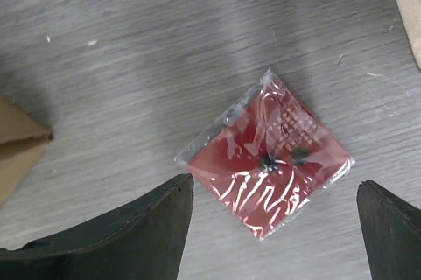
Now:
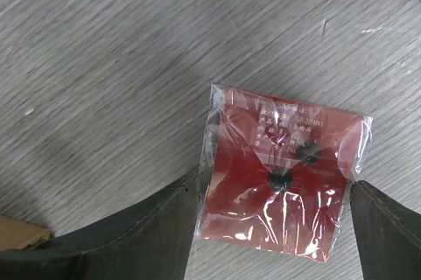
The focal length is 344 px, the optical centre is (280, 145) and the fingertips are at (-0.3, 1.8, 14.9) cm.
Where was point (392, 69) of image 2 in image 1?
[379, 109]
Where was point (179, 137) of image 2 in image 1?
[202, 103]
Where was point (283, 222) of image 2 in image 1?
[249, 193]
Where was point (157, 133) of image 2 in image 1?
[186, 94]
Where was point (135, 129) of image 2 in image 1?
[170, 85]
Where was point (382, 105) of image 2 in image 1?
[363, 133]
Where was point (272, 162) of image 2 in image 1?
[273, 147]
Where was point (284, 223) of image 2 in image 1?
[251, 195]
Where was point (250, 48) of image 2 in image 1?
[280, 56]
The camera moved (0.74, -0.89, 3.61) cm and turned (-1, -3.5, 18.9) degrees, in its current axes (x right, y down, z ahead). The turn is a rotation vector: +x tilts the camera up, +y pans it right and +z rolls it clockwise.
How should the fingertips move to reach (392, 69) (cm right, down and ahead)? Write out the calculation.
In image 1: (379, 109)
Lens distortion: small
Corrected for the turn = (379, 109) rotated by (1, 3.5, -18.9) degrees = (384, 68)
Parallax in x = 384 - 392 = -8 px, too small to triangulate
Depth ~ 14.2 cm
Right of the camera = (x - centre x) * depth / focal length = (392 - 280) * 14.2 / 344 = 4.6 cm
Down from the camera = (y - centre y) * depth / focal length = (69 - 145) * 14.2 / 344 = -3.1 cm
From the fingertips = (right, down, depth) - fingertips = (4.6, -3.1, 14.2) - (-0.3, 1.8, 14.9) = (4.9, -4.9, -0.7) cm
If I closed now, would that point be between the fingertips? no
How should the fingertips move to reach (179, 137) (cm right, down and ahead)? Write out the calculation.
In image 1: (202, 103)
Lens distortion: small
Corrected for the turn = (202, 103) rotated by (1, 3.5, -18.9) degrees = (213, 121)
Parallax in x = 213 - 179 = 34 px
Pixels from centre = 213 - 280 = -67 px
Depth = (focal length * move right - pixels from centre * move ahead) / parallax = (344 * 0.74 - (-67) * 3.61) / 34 = (254.56 - (-241.87)) / 34 = 496.43 / 34 = 14.6 cm
Right of the camera = (x - centre x) * depth / focal length = (179 - 280) * 14.6 / 344 = -4.3 cm
Down from the camera = (y - centre y) * depth / focal length = (137 - 145) * 14.6 / 344 = -0.3 cm
From the fingertips = (right, down, depth) - fingertips = (-4.3, -0.3, 14.6) - (-0.3, 1.8, 14.9) = (-4.0, -2.1, -0.3) cm
If I closed now, would that point be between the fingertips? maybe
